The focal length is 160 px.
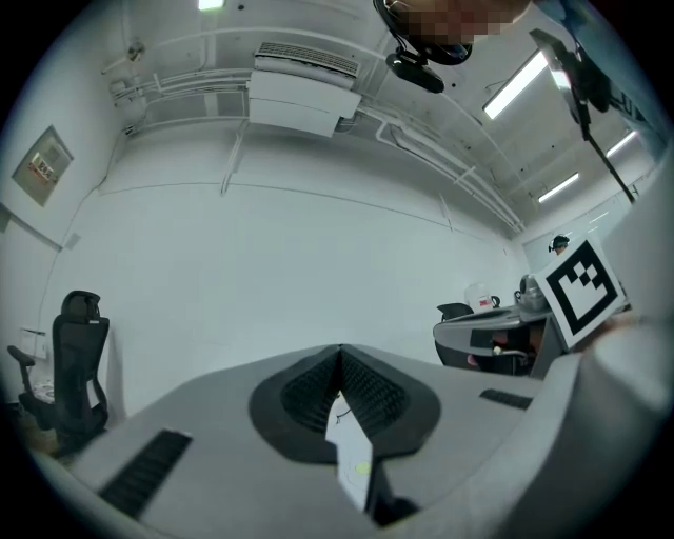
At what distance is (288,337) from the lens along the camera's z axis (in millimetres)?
852

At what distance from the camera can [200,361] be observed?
629 mm

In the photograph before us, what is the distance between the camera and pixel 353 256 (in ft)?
3.557

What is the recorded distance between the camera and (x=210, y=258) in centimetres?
82.7

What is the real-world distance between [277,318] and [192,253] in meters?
0.697

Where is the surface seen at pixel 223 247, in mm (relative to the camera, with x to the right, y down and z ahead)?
(-704, -128, 860)

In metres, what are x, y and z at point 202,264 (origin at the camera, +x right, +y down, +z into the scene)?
(-0.829, -0.023, 0.808)

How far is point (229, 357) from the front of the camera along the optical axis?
704 mm

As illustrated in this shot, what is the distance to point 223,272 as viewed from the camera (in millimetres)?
834

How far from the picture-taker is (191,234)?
2.679 ft

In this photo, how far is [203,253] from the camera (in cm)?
82.1

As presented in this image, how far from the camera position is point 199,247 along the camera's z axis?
0.820 m

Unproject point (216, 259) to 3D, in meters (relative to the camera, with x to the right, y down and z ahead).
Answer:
(-0.740, -0.055, 0.836)
